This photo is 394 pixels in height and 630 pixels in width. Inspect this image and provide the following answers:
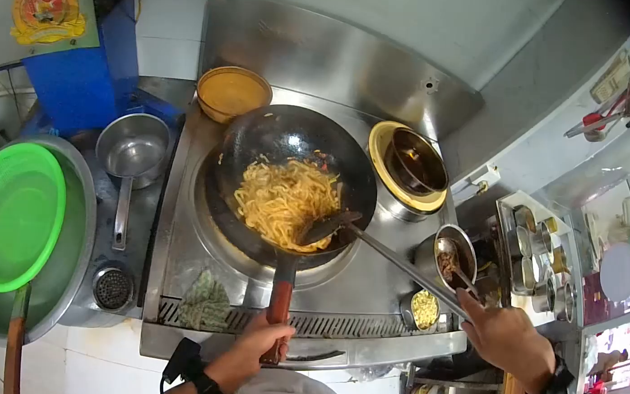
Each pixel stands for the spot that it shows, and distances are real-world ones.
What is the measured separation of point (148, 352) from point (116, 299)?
0.400 ft

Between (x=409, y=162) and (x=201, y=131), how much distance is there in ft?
2.039

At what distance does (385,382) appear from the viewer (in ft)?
4.190

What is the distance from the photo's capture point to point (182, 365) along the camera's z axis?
0.285 metres

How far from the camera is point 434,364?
3.640 feet

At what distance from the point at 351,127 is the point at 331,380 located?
3.733 ft

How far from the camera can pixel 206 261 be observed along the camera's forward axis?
1.797ft

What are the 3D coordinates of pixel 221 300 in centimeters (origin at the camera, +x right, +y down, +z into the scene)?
(-18.9, 21.0, 51.5)

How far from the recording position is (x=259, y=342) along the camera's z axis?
1.135ft

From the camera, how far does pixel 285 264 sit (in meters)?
0.454

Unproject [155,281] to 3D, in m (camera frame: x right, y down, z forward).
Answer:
(-0.309, 0.162, 0.459)

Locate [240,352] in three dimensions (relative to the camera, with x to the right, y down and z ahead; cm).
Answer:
(-9.6, 21.2, 32.6)

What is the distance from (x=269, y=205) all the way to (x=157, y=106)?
0.405 m

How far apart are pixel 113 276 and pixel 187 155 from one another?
13.10 inches

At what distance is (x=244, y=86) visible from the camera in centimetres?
72.8

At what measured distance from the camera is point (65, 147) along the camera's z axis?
1.230ft

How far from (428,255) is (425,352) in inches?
11.12

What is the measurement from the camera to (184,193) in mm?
587
